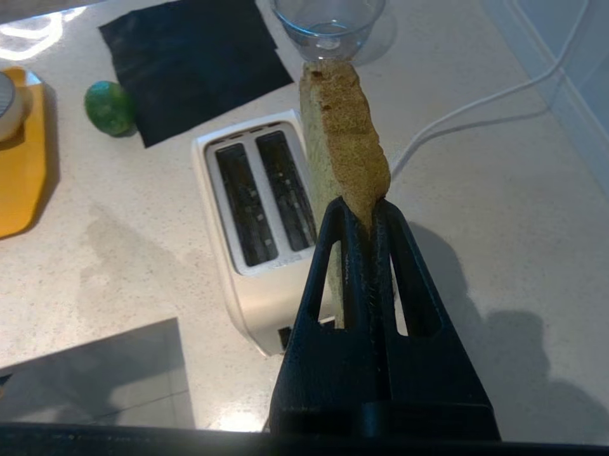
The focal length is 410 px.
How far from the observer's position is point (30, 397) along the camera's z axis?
128.4 centimetres

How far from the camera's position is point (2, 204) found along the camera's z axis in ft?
1.928

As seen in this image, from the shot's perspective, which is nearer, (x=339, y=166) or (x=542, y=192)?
(x=339, y=166)

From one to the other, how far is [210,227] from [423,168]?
328 mm

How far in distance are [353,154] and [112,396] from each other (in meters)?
1.416

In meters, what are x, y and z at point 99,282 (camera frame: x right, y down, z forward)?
(-0.261, 0.070, 0.534)

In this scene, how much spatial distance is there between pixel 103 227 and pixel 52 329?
0.140 m

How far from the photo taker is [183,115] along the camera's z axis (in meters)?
0.629

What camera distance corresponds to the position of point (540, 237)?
517 millimetres

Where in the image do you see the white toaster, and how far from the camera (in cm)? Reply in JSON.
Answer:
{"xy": [257, 209], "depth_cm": 38.3}

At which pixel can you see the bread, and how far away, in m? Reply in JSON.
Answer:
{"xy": [346, 145], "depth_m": 0.103}

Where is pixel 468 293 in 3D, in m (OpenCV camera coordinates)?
(0.203, 0.081, 0.496)

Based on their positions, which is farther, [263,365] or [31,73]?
[31,73]

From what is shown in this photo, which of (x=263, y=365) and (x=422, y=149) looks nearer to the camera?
(x=263, y=365)

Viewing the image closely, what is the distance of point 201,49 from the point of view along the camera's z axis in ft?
2.223

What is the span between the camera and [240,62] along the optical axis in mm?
663

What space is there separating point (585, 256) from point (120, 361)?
1.291 m

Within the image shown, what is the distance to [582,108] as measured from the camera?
0.539 meters

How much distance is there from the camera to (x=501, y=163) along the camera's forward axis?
56.3 cm
